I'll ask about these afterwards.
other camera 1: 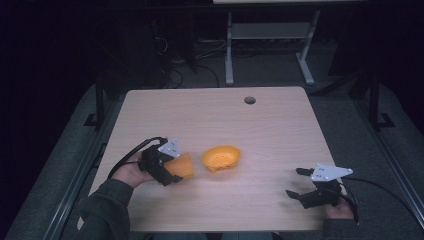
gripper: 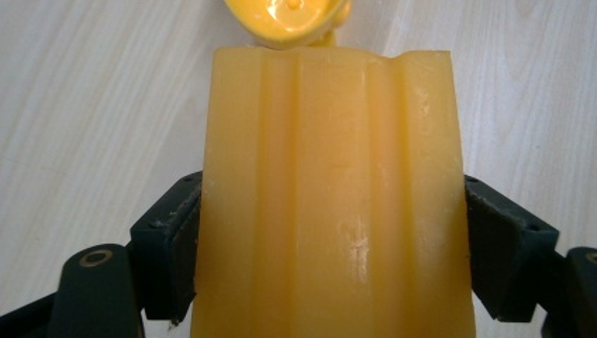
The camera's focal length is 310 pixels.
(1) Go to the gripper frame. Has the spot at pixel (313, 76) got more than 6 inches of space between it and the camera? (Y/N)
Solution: N
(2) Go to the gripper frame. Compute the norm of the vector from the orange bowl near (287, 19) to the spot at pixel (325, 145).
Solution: Estimated: 3 inches.
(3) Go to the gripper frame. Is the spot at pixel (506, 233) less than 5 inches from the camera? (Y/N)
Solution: Y
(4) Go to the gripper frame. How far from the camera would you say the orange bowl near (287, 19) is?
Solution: Roughly 5 inches.
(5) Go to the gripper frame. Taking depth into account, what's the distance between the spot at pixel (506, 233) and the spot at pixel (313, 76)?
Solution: Just about 2 inches.
